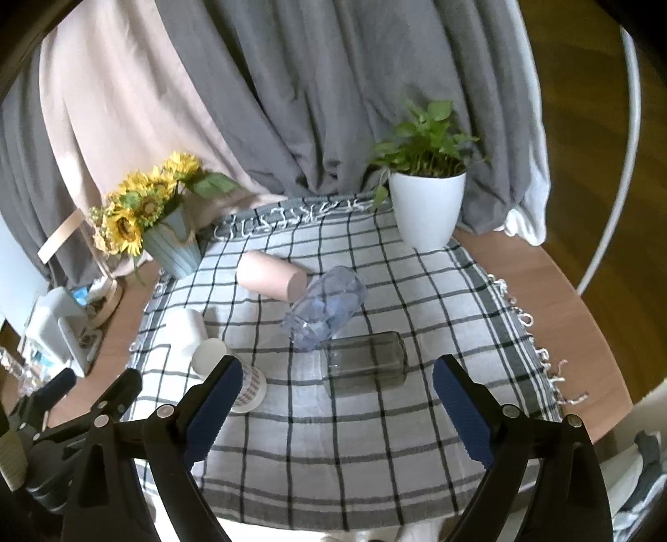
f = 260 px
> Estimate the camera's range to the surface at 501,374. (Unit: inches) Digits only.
10.6
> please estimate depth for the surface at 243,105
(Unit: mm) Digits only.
381
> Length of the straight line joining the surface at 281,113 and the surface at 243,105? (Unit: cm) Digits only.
7.8
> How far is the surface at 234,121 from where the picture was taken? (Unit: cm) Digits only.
41.9
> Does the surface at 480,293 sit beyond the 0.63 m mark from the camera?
no
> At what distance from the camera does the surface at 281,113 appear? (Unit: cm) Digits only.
41.7
